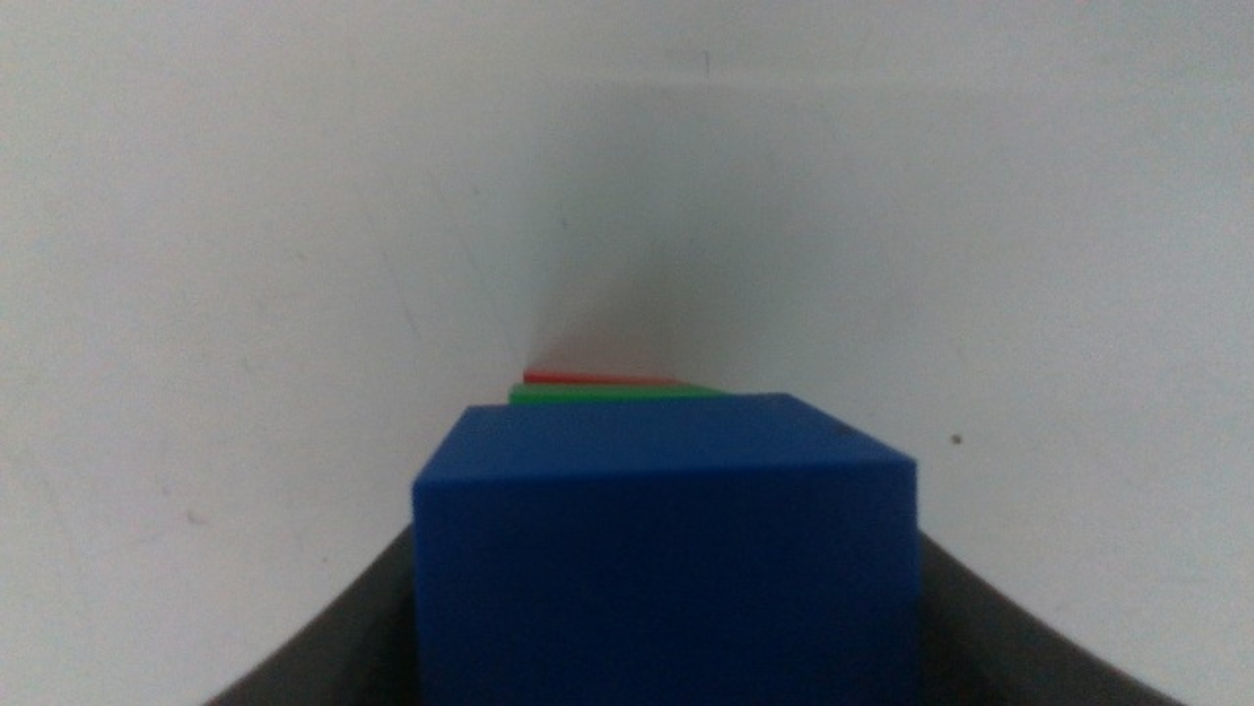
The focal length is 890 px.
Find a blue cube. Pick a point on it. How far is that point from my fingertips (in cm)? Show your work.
Where the fingertips would meet: at (655, 584), depth: about 11.9 cm
Blue cube: at (669, 540), depth: about 9.5 cm
Ahead = object depth - fingertip depth = 9.5 - 11.9 = -2.4 cm
Right of the fingertips: about 0.1 cm
Down from the fingertips: about -1.1 cm
Distance = sqrt(ahead^2 + right^2 + down^2) = sqrt((-2.4)^2 + 0.1^2 + (-1.1)^2) = 2.6 cm
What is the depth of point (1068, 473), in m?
0.308
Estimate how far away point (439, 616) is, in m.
0.093
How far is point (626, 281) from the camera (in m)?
0.291
